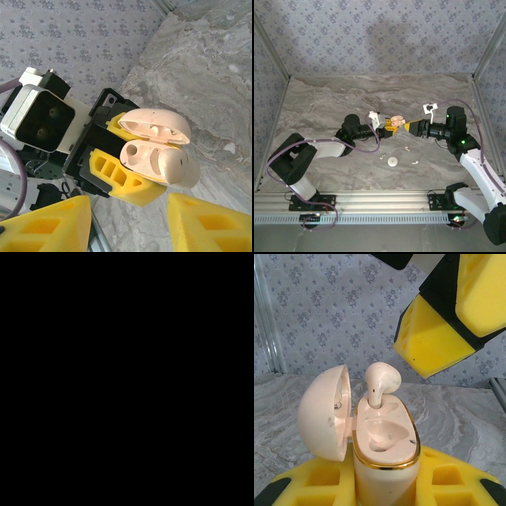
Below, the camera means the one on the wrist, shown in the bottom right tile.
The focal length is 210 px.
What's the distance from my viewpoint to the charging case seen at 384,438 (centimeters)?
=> about 7.7 cm
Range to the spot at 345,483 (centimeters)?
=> about 6.7 cm
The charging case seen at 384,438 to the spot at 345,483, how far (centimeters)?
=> about 2.0 cm
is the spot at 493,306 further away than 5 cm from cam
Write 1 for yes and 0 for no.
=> 1
